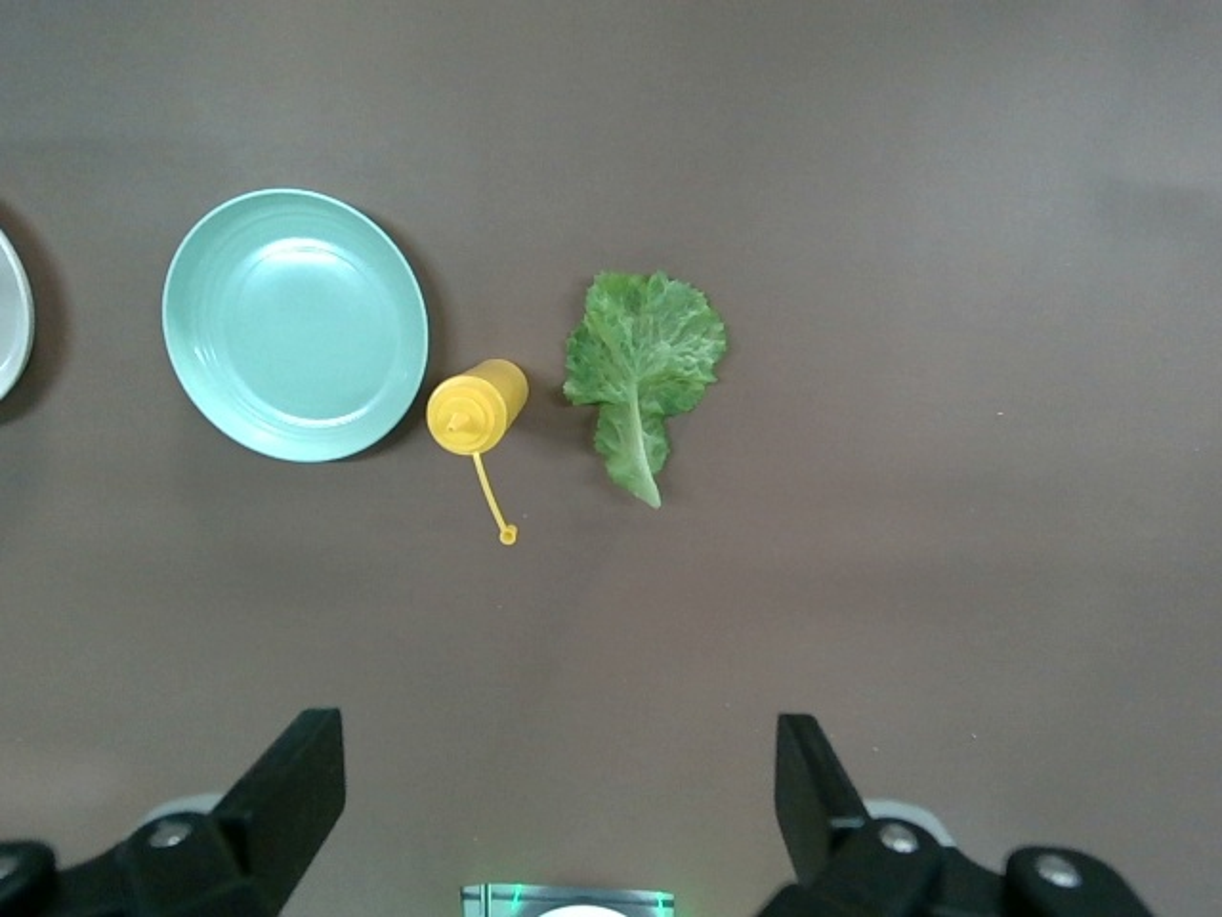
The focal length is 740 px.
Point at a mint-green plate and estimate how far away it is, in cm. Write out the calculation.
Position in the image: (294, 323)
Opposite edges: (294, 190), (294, 459)
Apparent size = 459 - 190 = 269 px
True size ≈ 19.8 cm
Depth = focal length × true size / apparent size = 740 × 19.8 / 269 = 54.5 cm
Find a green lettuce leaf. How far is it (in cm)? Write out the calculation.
Position in the image: (646, 344)
Opposite edges: (599, 453), (676, 280)
Apparent size = √((676 - 599)² + (453 - 280)²) = 189 px
True size ≈ 14.1 cm
Depth = focal length × true size / apparent size = 740 × 14.1 / 189 = 55.2 cm
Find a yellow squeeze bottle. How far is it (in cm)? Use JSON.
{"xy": [472, 405], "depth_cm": 42.6}
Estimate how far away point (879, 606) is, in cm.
60.7
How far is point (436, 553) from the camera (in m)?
0.607
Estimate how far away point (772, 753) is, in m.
0.641
